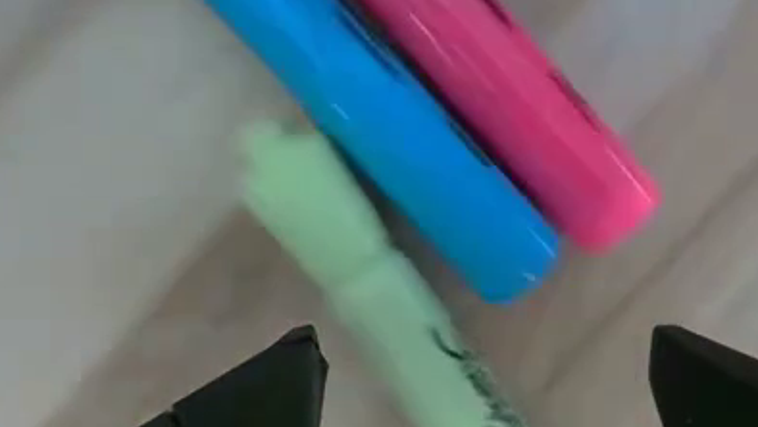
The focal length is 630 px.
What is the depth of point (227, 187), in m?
0.120
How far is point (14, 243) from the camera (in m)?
0.118
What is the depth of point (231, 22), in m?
0.101
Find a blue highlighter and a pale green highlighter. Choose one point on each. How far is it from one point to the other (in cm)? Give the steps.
Blue highlighter: pixel (333, 91), depth ≈ 10.0 cm
Pale green highlighter: pixel (420, 368), depth ≈ 11.3 cm
Offset in the image plane ≈ 4.9 cm
Depth offset = 11.3 - 10.0 = 1.3 cm
Total distance = sqrt(offset in the image plane^2 + depth offset^2) = sqrt(4.9^2 + 1.3^2) = 5.1 cm
